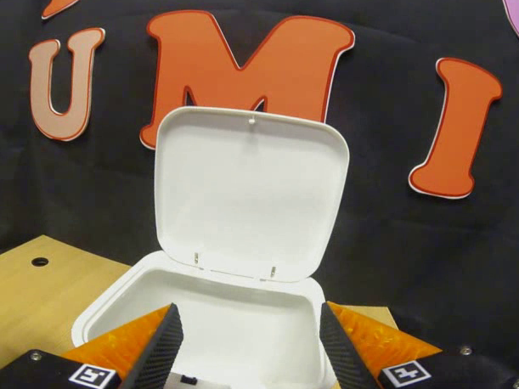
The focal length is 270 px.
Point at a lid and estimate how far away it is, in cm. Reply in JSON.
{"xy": [250, 166], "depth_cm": 26.1}
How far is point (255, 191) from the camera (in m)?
0.270
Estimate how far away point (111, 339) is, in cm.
9.7
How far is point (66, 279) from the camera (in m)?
0.577
